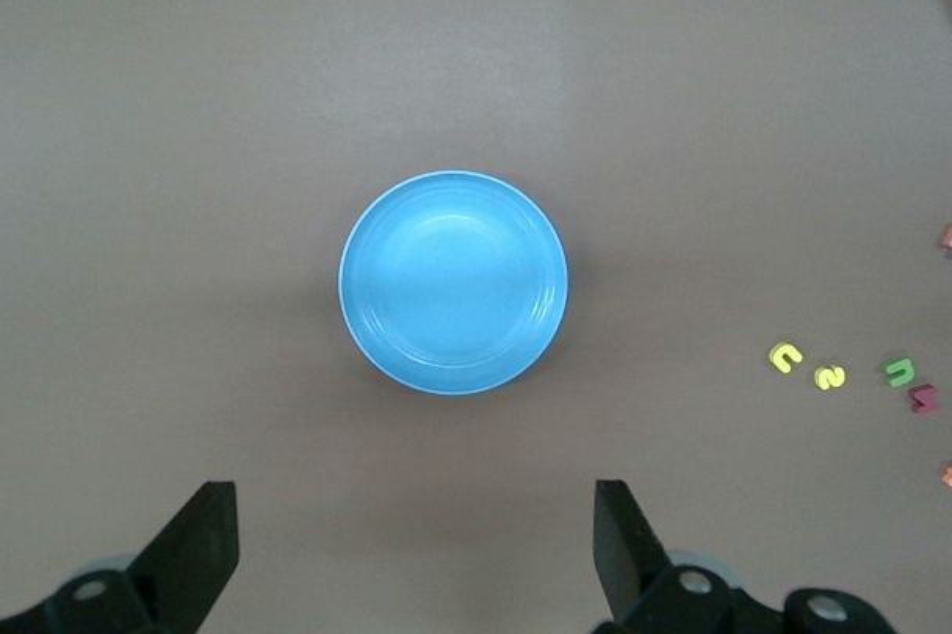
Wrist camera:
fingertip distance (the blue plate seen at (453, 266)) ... 15.0 in.
